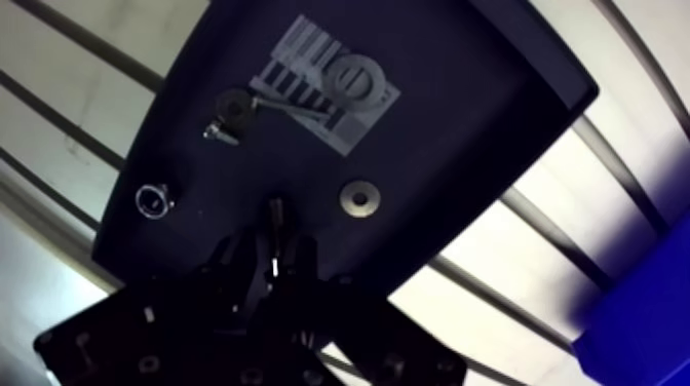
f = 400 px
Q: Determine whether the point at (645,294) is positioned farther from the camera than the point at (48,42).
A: yes
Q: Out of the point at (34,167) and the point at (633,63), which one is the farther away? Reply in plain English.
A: For the point at (34,167) versus the point at (633,63), the deeper object is the point at (34,167).
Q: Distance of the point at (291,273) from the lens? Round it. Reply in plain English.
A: The camera depth at the point at (291,273) is 13 cm.
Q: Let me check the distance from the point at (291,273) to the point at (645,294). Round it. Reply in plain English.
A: Going straight from the point at (291,273) to the point at (645,294) covers 20 cm.
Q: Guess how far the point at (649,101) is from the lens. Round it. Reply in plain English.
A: The point at (649,101) lies at roughly 14 cm from the camera.
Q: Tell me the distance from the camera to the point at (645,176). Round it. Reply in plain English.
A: The point at (645,176) appears at a camera distance of 16 cm.
